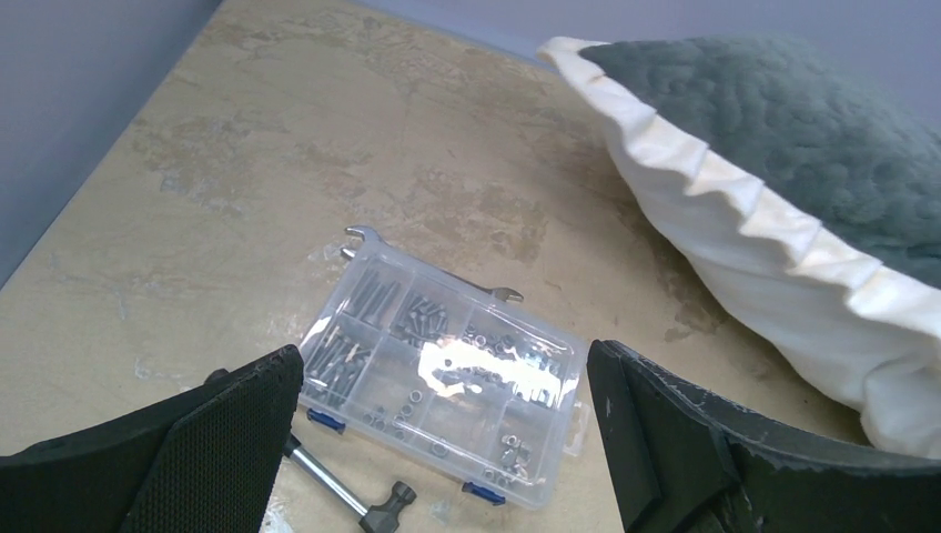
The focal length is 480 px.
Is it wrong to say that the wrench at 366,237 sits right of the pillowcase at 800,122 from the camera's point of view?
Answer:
yes
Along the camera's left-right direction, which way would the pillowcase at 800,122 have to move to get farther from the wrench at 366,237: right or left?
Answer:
right
